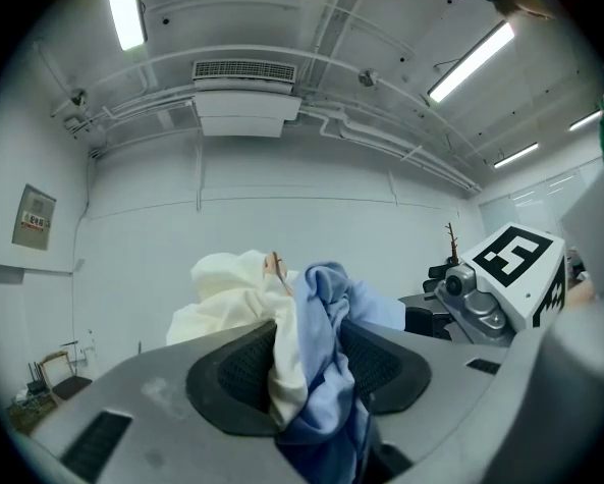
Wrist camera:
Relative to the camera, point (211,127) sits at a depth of 1.3 m.
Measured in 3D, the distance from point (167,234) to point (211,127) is 1.2 m.
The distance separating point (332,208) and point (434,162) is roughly 2.2 m.
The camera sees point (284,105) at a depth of 1.2 m.
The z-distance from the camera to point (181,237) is 1.3 m.
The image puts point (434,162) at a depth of 2.0 m.
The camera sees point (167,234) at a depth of 1.2 m.
